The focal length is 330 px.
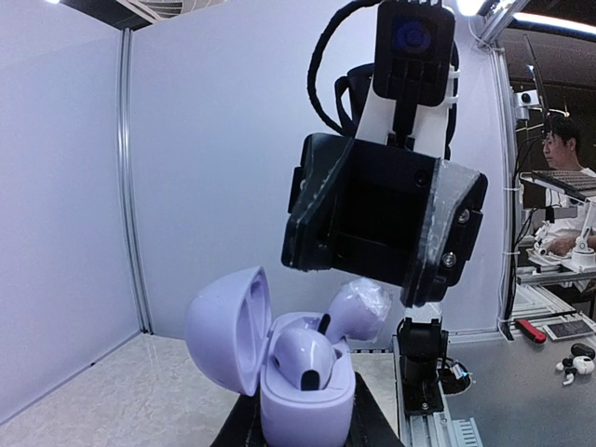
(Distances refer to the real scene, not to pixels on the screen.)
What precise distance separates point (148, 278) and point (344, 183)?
916 mm

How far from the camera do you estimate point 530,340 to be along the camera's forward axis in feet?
2.054

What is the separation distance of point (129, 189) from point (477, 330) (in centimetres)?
103.5

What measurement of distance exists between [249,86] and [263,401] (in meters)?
0.818

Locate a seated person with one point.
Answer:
[559,149]

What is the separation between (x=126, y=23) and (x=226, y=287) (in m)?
2.990

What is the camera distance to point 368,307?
0.078 metres

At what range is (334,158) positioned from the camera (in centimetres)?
14.9

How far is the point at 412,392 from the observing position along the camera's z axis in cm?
52.8

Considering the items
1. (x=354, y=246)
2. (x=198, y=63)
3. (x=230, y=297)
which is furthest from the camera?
(x=198, y=63)

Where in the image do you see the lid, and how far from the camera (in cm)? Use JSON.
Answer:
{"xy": [223, 326], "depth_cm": 6.6}

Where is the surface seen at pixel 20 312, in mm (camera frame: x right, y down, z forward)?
(-596, 188, 507)

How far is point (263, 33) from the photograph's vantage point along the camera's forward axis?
2.454ft

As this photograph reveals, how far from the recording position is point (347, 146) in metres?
0.157

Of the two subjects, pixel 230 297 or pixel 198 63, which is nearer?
pixel 230 297

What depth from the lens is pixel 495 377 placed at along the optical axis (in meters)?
0.526

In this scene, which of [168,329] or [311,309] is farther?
[168,329]

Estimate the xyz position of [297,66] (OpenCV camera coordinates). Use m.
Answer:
(-0.004, -0.386, 0.744)

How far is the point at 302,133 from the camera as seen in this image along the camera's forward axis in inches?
30.07
